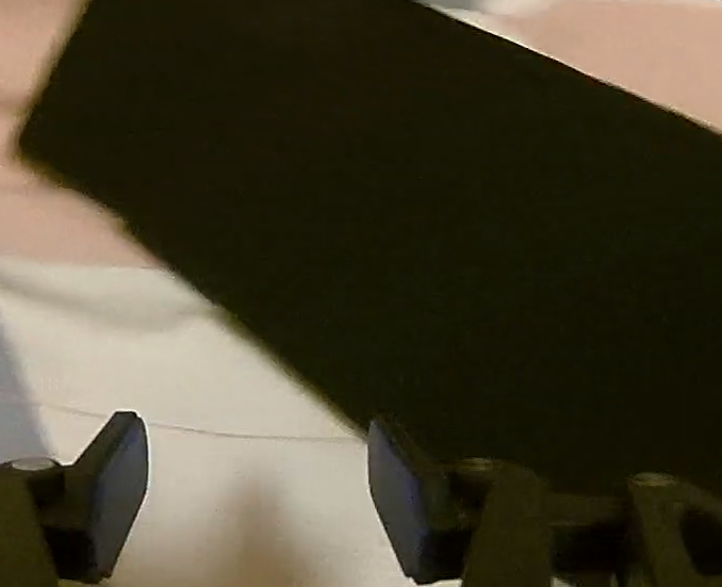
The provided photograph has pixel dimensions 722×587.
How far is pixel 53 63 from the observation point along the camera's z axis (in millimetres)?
261

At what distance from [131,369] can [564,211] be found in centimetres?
16.2

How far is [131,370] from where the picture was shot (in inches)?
9.89

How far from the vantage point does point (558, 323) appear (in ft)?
0.900

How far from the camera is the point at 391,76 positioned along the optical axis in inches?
11.14

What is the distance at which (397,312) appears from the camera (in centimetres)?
26.7

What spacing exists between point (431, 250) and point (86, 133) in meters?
0.126

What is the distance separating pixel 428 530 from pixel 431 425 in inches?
6.48

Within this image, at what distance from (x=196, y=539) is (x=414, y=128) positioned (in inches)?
6.28

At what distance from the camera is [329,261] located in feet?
0.873

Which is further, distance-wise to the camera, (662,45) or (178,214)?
(662,45)

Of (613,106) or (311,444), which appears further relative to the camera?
(613,106)

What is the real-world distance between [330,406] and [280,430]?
1.8 cm

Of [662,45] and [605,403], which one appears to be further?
[662,45]

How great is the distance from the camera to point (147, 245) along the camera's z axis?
10.17 inches

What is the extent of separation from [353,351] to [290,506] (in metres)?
0.055

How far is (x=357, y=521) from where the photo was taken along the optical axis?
0.255m

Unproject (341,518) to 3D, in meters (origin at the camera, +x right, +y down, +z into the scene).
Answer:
(-0.005, 0.074, 0.254)

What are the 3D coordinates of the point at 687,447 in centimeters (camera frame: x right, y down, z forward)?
(12.2, 5.8, 27.4)

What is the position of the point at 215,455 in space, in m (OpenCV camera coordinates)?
(-0.046, 0.052, 0.250)

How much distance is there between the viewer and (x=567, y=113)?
11.54 inches
